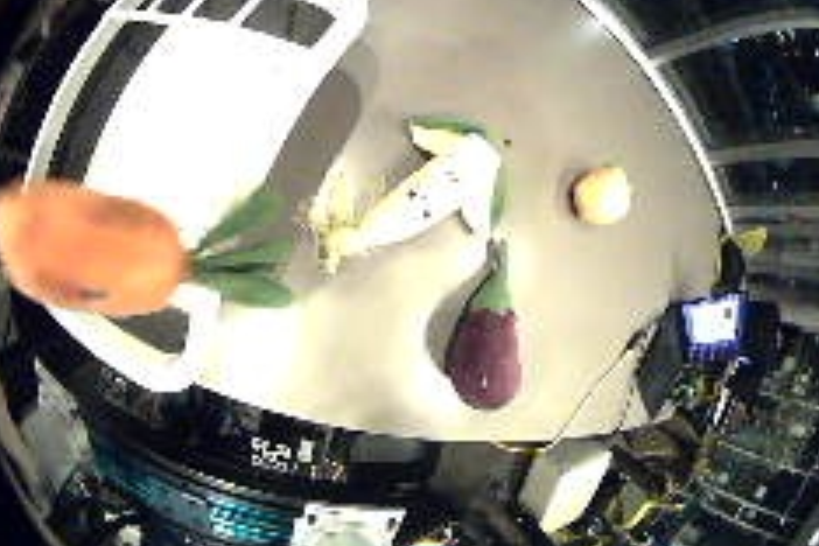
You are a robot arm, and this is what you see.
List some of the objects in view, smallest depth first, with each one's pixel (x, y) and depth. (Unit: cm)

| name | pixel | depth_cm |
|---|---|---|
| purple eggplant | [481, 362] | 27.7 |
| yellow round fruit | [603, 194] | 34.2 |

